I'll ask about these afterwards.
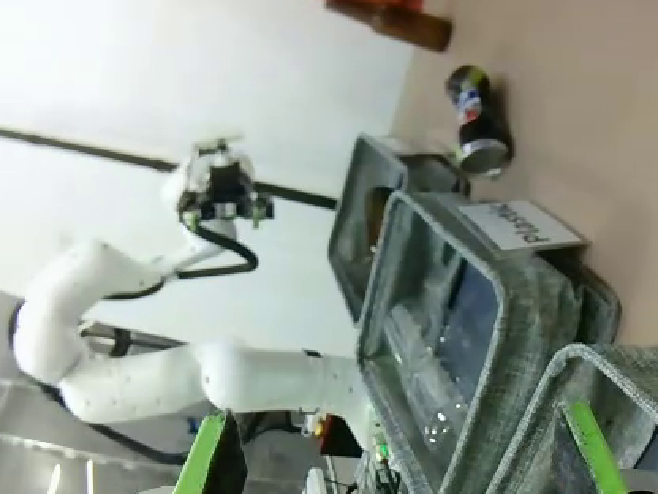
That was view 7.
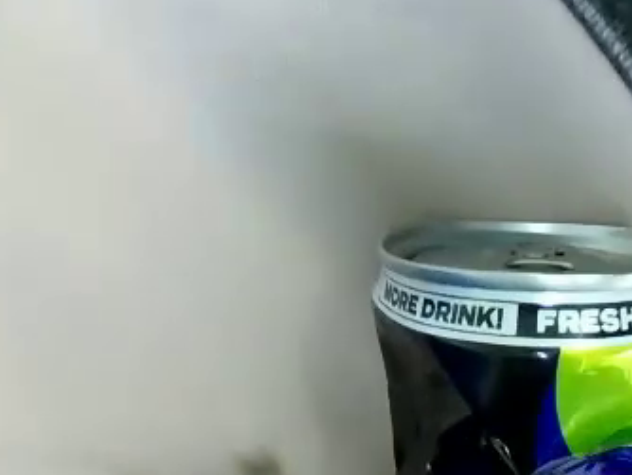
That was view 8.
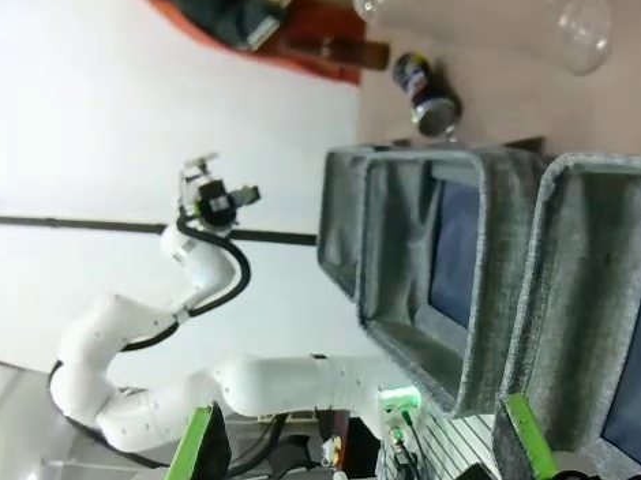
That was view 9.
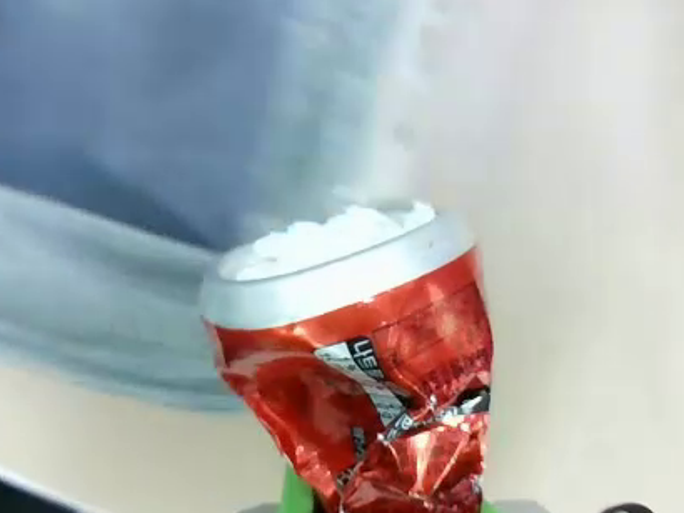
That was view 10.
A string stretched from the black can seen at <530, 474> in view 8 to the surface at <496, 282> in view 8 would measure 3 centimeters.
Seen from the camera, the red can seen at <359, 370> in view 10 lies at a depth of 10 centimeters.
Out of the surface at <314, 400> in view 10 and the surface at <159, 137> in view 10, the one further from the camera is the surface at <159, 137> in view 10.
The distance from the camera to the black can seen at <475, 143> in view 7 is 58 centimeters.
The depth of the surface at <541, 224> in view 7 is 48 centimeters.
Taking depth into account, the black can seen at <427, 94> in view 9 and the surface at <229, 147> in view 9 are 90 centimeters apart.
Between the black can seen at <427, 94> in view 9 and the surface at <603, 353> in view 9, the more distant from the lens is the black can seen at <427, 94> in view 9.
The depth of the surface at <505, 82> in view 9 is 49 centimeters.
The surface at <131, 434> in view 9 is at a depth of 85 centimeters.
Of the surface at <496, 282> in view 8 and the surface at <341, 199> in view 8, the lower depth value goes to the surface at <496, 282> in view 8.
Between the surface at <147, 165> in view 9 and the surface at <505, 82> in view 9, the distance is 112 centimeters.
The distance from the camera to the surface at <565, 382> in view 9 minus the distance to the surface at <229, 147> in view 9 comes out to -109 centimeters.
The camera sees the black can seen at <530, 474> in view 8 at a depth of 9 centimeters.
